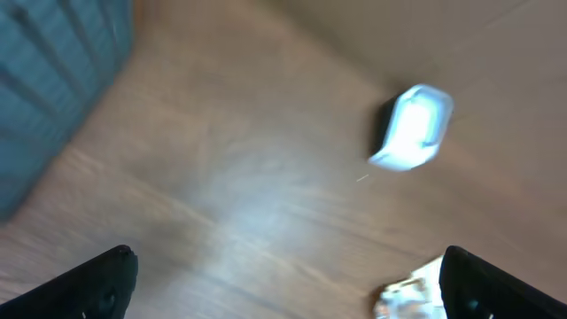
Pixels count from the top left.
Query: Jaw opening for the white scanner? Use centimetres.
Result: 12.0
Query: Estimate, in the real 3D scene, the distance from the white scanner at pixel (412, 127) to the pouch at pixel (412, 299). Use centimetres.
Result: 29.4
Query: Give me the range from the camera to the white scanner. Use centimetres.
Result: 47.8
